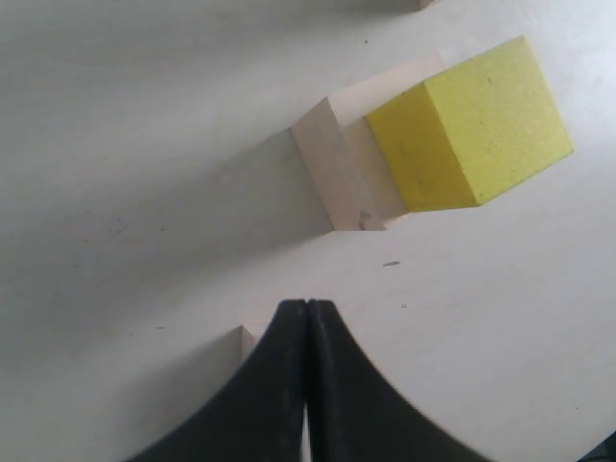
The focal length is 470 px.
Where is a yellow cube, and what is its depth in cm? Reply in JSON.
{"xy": [472, 132], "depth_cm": 20.7}
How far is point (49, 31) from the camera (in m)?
0.29
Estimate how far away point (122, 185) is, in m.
0.29
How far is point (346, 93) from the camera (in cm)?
25.7
